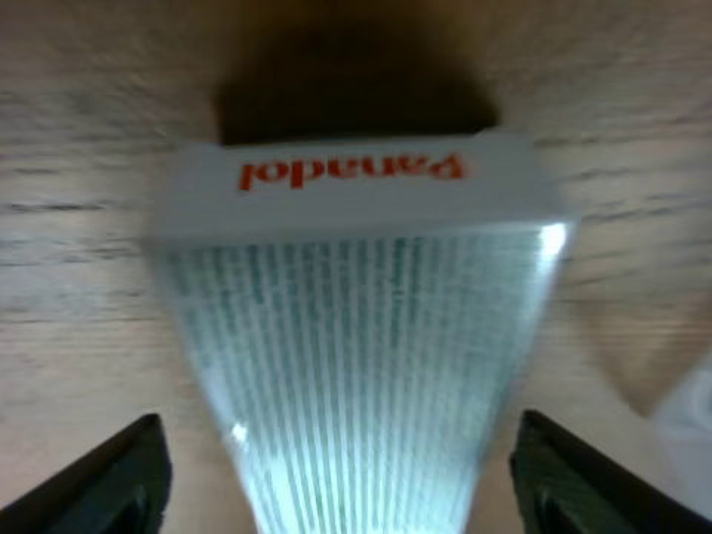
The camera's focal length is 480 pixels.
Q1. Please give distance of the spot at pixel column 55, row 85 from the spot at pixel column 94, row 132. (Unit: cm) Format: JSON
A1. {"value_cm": 0.9}

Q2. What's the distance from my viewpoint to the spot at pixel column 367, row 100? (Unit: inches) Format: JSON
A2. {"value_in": 3.0}

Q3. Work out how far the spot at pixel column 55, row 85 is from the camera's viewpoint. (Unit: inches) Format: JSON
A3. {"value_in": 2.9}

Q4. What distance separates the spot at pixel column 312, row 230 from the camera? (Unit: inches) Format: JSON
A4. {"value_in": 2.3}

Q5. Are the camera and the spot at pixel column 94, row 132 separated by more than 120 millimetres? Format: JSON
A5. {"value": false}

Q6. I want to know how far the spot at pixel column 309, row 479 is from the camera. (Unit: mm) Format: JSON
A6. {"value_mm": 91}

